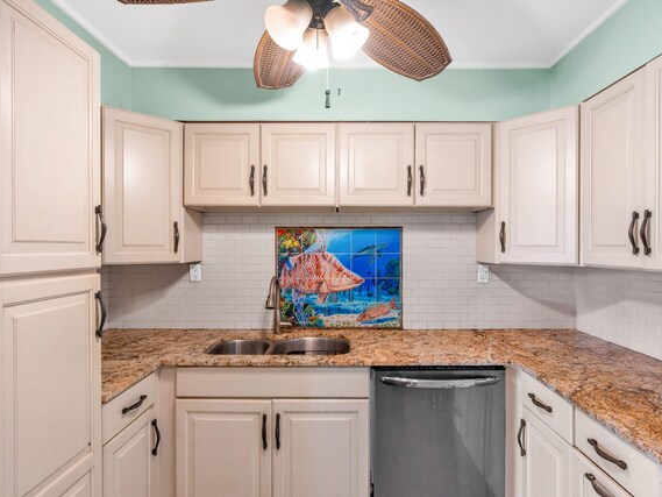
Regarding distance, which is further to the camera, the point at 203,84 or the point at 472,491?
the point at 203,84

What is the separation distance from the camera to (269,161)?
209 centimetres

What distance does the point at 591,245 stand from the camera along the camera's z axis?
1684 mm

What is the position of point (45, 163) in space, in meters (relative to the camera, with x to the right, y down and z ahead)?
(-0.79, -0.24, 1.02)

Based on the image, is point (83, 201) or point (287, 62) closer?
point (83, 201)

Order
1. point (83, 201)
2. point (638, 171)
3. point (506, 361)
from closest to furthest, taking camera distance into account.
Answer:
point (83, 201) < point (638, 171) < point (506, 361)

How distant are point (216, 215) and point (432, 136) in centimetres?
144

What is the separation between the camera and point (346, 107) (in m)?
2.28

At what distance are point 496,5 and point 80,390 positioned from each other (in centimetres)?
234

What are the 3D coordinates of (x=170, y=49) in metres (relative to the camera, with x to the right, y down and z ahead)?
(-0.95, -1.18, 2.16)

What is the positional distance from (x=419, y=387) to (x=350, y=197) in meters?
1.07

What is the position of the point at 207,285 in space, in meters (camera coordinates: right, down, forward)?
(-0.82, 0.25, 2.40)

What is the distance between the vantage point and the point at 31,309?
0.98 meters

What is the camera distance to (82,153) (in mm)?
1155

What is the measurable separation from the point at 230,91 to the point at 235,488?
223 cm

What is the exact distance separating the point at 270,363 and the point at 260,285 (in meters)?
0.75

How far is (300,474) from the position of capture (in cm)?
174

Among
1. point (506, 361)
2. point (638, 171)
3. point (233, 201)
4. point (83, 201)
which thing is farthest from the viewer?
point (233, 201)

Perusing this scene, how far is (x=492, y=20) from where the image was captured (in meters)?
1.84

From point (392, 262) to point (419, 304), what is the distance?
33cm

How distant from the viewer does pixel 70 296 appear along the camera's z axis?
3.69 feet

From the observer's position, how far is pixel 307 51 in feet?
4.09

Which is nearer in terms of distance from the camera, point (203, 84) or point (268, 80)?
point (268, 80)
